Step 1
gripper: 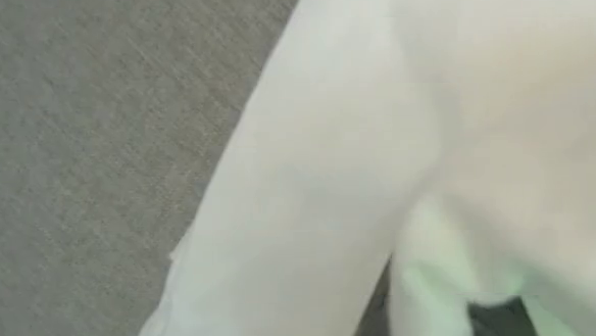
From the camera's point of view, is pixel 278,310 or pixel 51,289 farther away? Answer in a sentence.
Given pixel 51,289 and pixel 278,310, the farther one from the lens is pixel 51,289.
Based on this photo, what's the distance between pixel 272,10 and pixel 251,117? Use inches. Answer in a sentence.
The real-world distance between pixel 272,10 and pixel 251,117 is approximately 1.1 inches.
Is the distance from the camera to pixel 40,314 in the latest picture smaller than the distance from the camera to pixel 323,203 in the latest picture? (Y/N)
N.
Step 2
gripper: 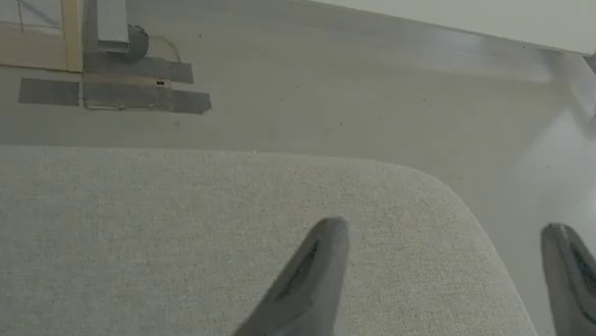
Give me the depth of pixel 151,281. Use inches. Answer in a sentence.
Looking through the camera, pixel 151,281 is about 12.4 inches away.
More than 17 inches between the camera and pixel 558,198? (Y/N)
Y.
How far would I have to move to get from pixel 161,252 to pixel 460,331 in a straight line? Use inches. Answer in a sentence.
The estimated distance from pixel 460,331 to pixel 161,252 is 8.1 inches.
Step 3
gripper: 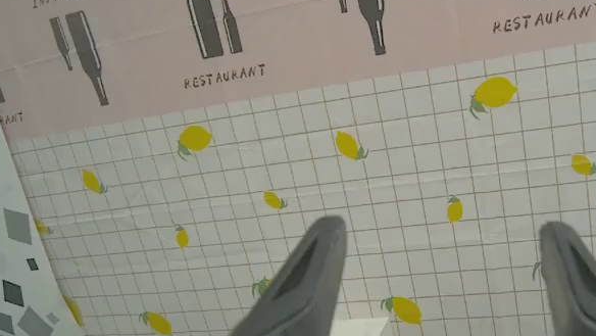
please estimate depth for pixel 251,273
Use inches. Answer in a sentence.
Pixel 251,273 lies at roughly 43.8 inches from the camera.
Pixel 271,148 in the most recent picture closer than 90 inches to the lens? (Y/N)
Y.
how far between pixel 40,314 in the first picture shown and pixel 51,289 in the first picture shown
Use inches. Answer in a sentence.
The vector from pixel 40,314 in the first picture shown to pixel 51,289 in the first picture shown has a length of 0.4 inches.
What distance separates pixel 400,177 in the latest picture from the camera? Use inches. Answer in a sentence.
The depth of pixel 400,177 in the latest picture is 36.1 inches.
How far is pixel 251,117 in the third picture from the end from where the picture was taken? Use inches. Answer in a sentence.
The camera sees pixel 251,117 in the third picture from the end at a depth of 5.3 inches.
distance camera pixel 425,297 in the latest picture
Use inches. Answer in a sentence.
The range from the camera to pixel 425,297 in the latest picture is 37.4 inches.
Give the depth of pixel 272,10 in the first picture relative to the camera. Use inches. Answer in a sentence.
Measured from the camera, pixel 272,10 in the first picture is 5.2 inches away.
